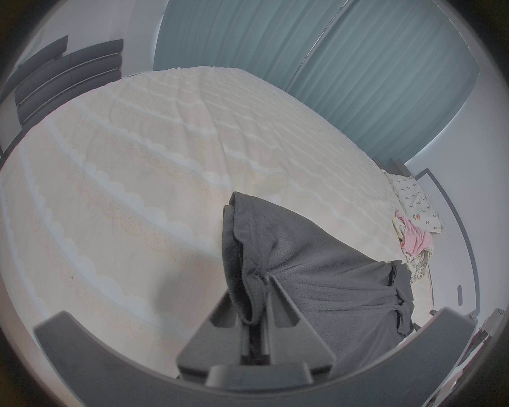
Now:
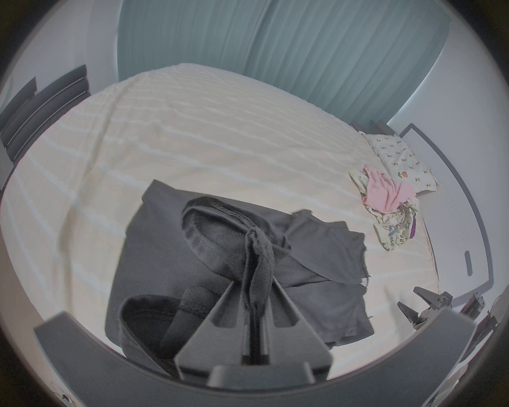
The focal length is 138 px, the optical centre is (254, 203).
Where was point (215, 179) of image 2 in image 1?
[353, 233]
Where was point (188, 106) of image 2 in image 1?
[293, 134]
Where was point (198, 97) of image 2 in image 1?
[291, 122]
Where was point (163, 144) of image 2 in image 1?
[308, 186]
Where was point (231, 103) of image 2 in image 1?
[317, 138]
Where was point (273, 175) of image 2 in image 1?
[371, 228]
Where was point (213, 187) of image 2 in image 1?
[355, 242]
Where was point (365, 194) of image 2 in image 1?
[402, 239]
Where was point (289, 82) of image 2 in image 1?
[329, 110]
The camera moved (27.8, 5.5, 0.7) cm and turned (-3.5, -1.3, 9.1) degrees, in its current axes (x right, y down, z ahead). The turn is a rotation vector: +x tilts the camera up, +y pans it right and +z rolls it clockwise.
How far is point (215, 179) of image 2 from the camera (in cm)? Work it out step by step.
Same point in image 1: (353, 233)
Lens distortion: too large to triangulate
Depth by eye ~ 22.8 cm
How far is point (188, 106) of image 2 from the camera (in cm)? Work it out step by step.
Same point in image 1: (293, 134)
Lens distortion: too large to triangulate
Depth by eye ~ 32.9 cm
